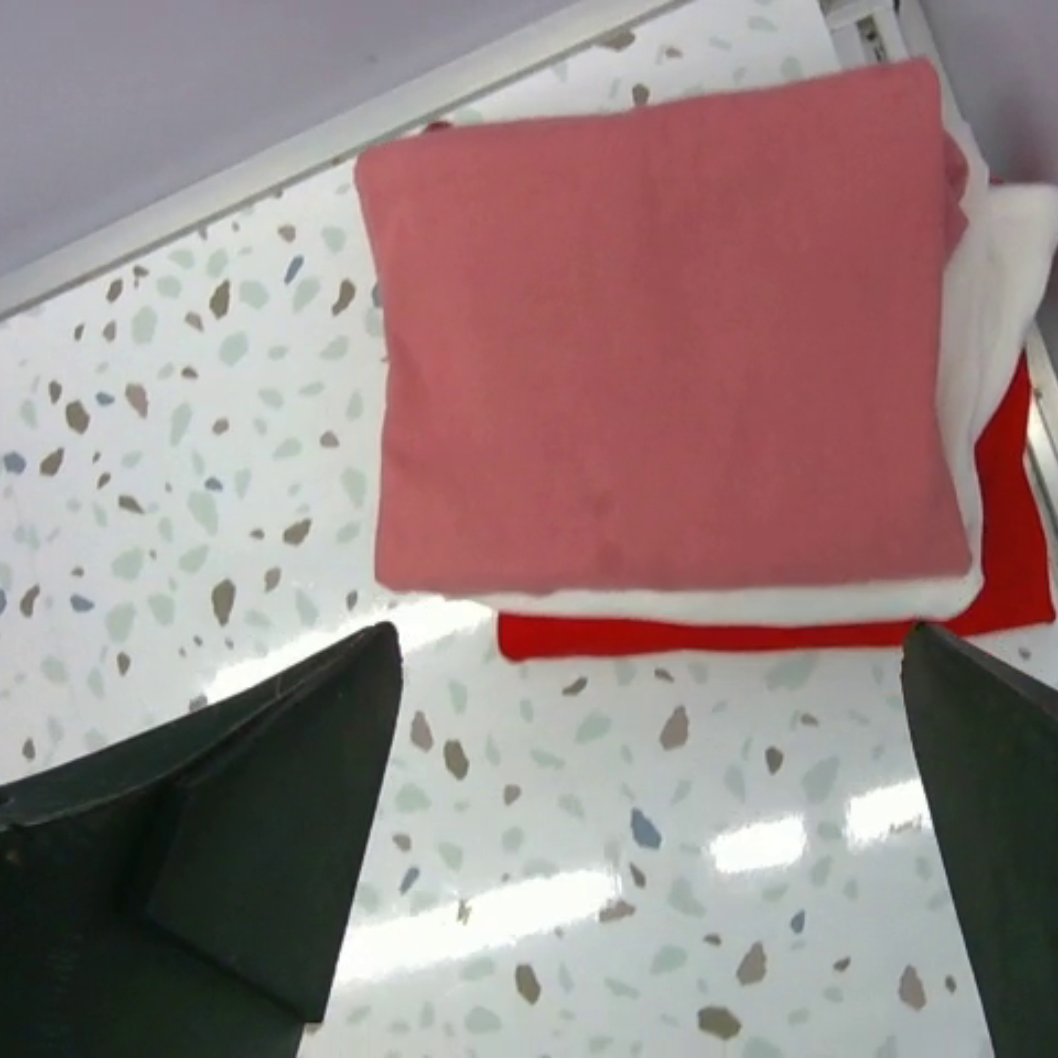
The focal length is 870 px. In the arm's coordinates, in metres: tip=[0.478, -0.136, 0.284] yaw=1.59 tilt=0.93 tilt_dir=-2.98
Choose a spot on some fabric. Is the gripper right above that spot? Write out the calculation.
Fabric: at (666, 380)
Where the gripper would land: (751, 605)
Gap right in the image ≈ -0.030 m
Gap up in the image ≈ 0.090 m
Image right, in the arm's axes = (cos(yaw), sin(yaw)) = (cos(1.59), sin(1.59)) = (-0.019, 1.000)
Image up, in the arm's axes = (-sin(yaw), cos(yaw)) = (-1.000, -0.019)
Move = gap right × image right + gap up × image up = -0.030 × (-0.019, 1.000) + 0.090 × (-1.000, -0.019) = (-0.089, -0.032) m
New position = tip + move = (0.478, -0.136) + (-0.089, -0.032) = (0.389, -0.168) m
Length of the move = √((-0.089)² + (-0.032)²) = 0.095 m
Lined up (within 0.02 m)? 0.095 ≥ 0.02, so no
